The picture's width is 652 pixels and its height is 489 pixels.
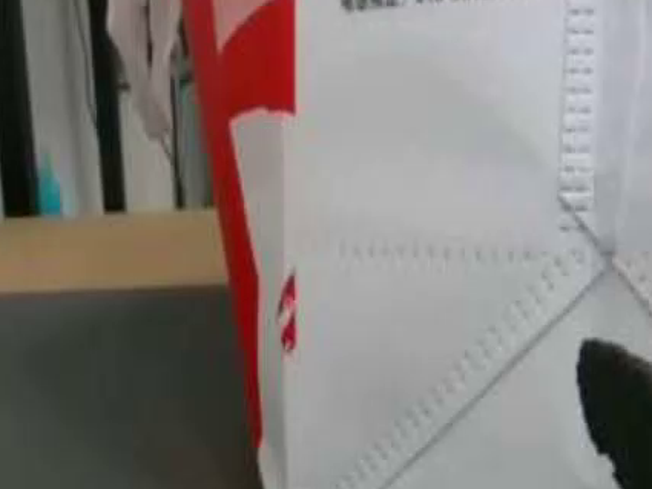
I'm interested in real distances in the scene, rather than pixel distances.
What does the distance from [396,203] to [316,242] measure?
0.031 metres

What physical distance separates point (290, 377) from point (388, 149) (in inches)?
3.03

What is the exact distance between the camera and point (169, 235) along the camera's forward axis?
2.505 feet

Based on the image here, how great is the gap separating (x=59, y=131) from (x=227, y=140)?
3.634 ft

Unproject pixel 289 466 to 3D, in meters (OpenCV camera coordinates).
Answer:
(-0.015, 0.069, 0.305)

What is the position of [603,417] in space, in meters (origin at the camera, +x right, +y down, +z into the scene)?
(0.044, 0.021, 0.127)

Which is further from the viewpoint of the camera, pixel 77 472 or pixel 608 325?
pixel 77 472

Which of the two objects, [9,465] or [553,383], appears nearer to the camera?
[553,383]

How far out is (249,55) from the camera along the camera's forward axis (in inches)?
11.17

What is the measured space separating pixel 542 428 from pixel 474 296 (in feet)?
0.147

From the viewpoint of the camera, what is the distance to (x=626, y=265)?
0.274 meters

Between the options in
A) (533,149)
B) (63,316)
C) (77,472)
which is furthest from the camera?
(63,316)

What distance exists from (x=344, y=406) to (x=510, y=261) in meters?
0.074

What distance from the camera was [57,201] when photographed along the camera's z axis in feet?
3.822

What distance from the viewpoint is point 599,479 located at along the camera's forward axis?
285 millimetres

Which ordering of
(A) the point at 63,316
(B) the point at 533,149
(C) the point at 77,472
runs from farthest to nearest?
(A) the point at 63,316 > (C) the point at 77,472 > (B) the point at 533,149

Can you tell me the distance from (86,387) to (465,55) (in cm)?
29.1

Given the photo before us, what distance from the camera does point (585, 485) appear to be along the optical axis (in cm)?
28.6

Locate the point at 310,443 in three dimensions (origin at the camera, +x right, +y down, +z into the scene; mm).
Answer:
(-7, 61, 301)

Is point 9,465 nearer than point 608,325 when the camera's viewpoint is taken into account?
No

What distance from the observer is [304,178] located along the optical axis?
0.286 m

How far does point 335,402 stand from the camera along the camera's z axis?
0.972 ft

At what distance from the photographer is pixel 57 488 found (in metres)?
0.357
